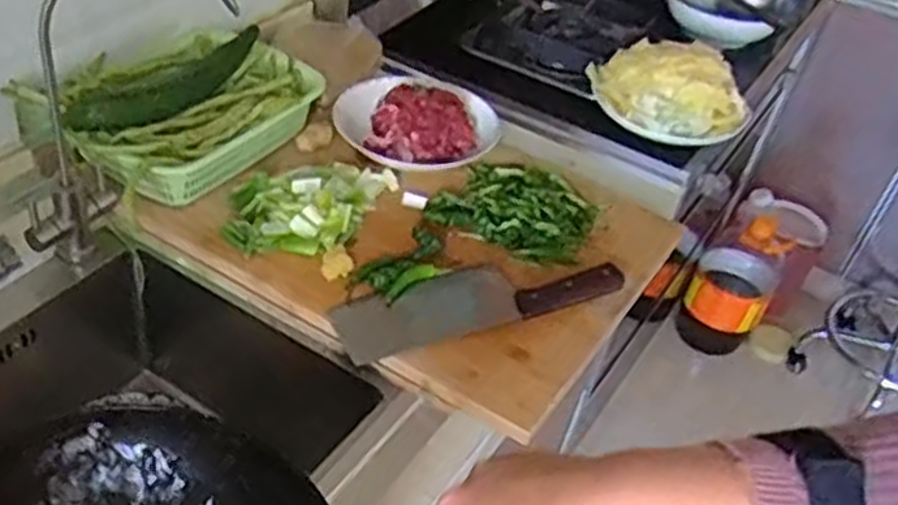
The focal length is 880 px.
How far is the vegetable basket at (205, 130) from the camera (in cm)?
101.5
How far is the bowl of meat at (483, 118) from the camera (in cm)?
106.1
